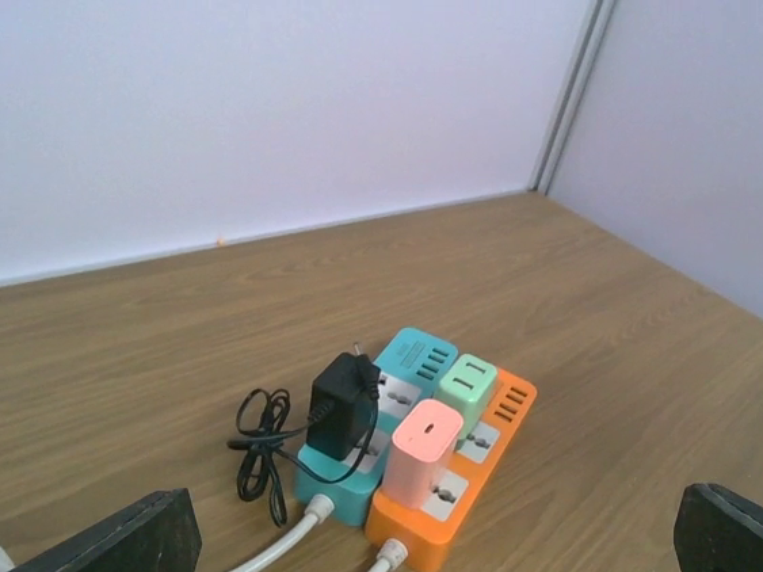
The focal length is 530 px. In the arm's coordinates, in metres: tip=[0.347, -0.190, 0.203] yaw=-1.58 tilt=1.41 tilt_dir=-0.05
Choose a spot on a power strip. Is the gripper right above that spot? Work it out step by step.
Power strip: pixel (426, 529)
Spot straight below the gripper: below the image
Error right in the image ≈ 0.032 m
Error up in the image ≈ 0.111 m
Image right, in the arm's axes = (cos(yaw), sin(yaw)) = (cos(-1.58), sin(-1.58)) = (-0.009, -1.000)
Image up, in the arm's axes = (-sin(yaw), cos(yaw)) = (1.000, -0.009)
Move = error right · image right + error up · image up = 0.032 · (-0.009, -1.000) + 0.111 · (1.000, -0.009) = (0.111, -0.033) m
New position = tip + move = (0.347, -0.190) + (0.111, -0.033) = (0.458, -0.223) m
Distance to move = √(0.111² + (-0.033)²) = 0.116 m
Lined up (within 0.02 m)? 0.116 ≥ 0.02, so no
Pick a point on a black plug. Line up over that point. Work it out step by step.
Black plug: pixel (344, 392)
Spot straight below the gripper: below the image
Error right in the image ≈ -0.022 m
Error up in the image ≈ 0.152 m
Image right, in the arm's axes = (cos(yaw), sin(yaw)) = (cos(-1.58), sin(-1.58)) = (-0.009, -1.000)
Image up, in the arm's axes = (-sin(yaw), cos(yaw)) = (1.000, -0.009)
Move = error right · image right + error up · image up = -0.022 · (-0.009, -1.000) + 0.152 · (1.000, -0.009) = (0.152, 0.021) m
New position = tip + move = (0.347, -0.190) + (0.152, 0.021) = (0.499, -0.169) m
Distance to move = √(0.152² + 0.021²) = 0.153 m
Lined up to begin with (within 0.02 m)? 0.153 ≥ 0.02, so no
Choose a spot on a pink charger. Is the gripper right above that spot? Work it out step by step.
Pink charger: pixel (423, 439)
Spot straight below the gripper: below the image
Error right in the image ≈ 0.021 m
Error up in the image ≈ 0.133 m
Image right, in the arm's axes = (cos(yaw), sin(yaw)) = (cos(-1.58), sin(-1.58)) = (-0.009, -1.000)
Image up, in the arm's axes = (-sin(yaw), cos(yaw)) = (1.000, -0.009)
Move = error right · image right + error up · image up = 0.021 · (-0.009, -1.000) + 0.133 · (1.000, -0.009) = (0.133, -0.022) m
New position = tip + move = (0.347, -0.190) + (0.133, -0.022) = (0.480, -0.212) m
Distance to move = √(0.133² + (-0.022)²) = 0.135 m
Lined up (within 0.02 m)? 0.135 ≥ 0.02, so no
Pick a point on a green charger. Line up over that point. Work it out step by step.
Green charger: pixel (468, 385)
Spot straight below the gripper: below the image
Error right in the image ≈ 0.046 m
Error up in the image ≈ 0.177 m
Image right, in the arm's axes = (cos(yaw), sin(yaw)) = (cos(-1.58), sin(-1.58)) = (-0.009, -1.000)
Image up, in the arm's axes = (-sin(yaw), cos(yaw)) = (1.000, -0.009)
Move = error right · image right + error up · image up = 0.046 · (-0.009, -1.000) + 0.177 · (1.000, -0.009) = (0.177, -0.048) m
New position = tip + move = (0.347, -0.190) + (0.177, -0.048) = (0.524, -0.238) m
Distance to move = √(0.177² + (-0.048)²) = 0.183 m
Lined up to begin with (within 0.02 m)? 0.183 ≥ 0.02, so no
